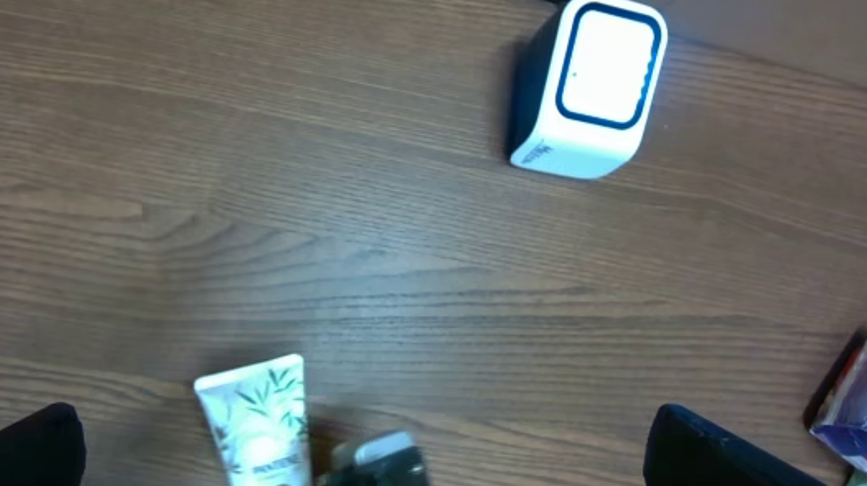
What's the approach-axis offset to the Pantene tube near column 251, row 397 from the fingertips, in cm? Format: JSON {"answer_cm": 19.7}
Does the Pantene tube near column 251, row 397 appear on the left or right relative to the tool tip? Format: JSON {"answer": "left"}
